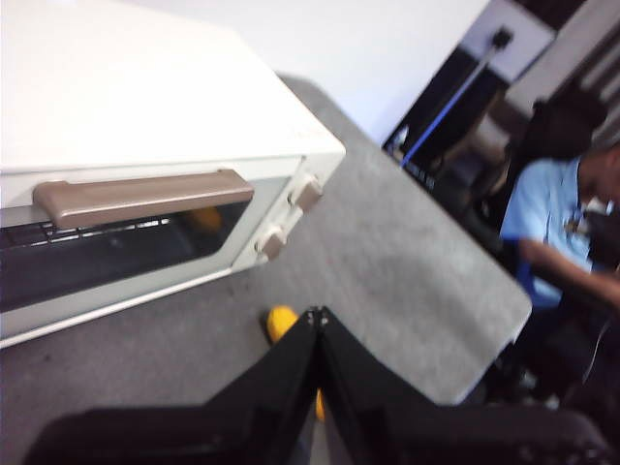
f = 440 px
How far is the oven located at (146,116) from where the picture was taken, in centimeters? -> 29.0 centimeters
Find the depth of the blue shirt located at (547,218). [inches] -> 55.1 inches
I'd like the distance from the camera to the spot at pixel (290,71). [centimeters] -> 106.2 centimeters
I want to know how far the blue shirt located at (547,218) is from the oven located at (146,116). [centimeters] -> 139.3 centimeters
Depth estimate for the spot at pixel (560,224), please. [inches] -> 55.2 inches
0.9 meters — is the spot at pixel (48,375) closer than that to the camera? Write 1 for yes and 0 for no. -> 1
